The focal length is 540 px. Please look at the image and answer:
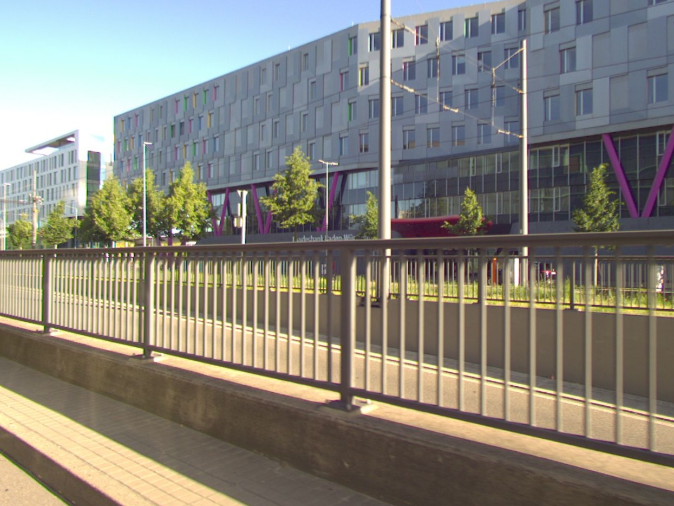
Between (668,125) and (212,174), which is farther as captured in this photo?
(212,174)

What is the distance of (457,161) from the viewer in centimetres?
5333

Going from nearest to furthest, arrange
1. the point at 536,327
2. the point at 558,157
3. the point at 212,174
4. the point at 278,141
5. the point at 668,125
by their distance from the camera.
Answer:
the point at 536,327
the point at 668,125
the point at 558,157
the point at 278,141
the point at 212,174

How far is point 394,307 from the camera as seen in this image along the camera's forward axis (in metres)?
12.6

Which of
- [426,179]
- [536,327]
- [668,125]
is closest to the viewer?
[536,327]

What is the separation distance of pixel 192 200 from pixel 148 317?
49.7m

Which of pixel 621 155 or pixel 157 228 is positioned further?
pixel 157 228

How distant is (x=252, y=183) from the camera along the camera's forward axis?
74019 mm

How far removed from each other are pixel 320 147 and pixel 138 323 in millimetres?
50808

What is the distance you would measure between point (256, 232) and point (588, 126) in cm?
4637

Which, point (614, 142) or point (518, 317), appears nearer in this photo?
point (518, 317)

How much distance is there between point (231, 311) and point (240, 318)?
1.59 feet

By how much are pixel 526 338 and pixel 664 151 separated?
37.6 metres

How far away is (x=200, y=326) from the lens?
1580cm

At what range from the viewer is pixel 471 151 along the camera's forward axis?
56.1 metres

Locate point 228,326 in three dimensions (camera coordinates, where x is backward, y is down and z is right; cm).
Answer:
(-1587, 207, -314)

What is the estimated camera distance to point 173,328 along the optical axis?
51.7ft

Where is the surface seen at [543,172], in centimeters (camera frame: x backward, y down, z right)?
(-4725, -689, 1832)

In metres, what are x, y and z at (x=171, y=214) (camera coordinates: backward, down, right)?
(-63.33, -4.39, -19.22)

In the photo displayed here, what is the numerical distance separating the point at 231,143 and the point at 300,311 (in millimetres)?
65801

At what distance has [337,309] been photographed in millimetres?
13911

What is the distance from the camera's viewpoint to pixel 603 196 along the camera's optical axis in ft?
111

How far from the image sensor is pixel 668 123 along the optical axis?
131ft
